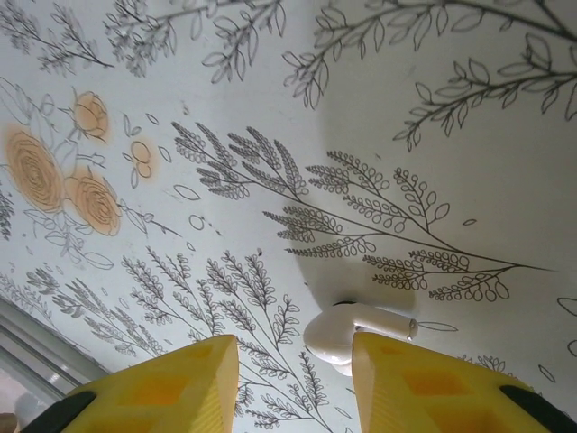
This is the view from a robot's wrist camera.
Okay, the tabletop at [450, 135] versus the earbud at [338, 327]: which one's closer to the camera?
The tabletop.
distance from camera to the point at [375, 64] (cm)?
About 8.2 cm.
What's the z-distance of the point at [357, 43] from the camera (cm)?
About 8.2 cm.
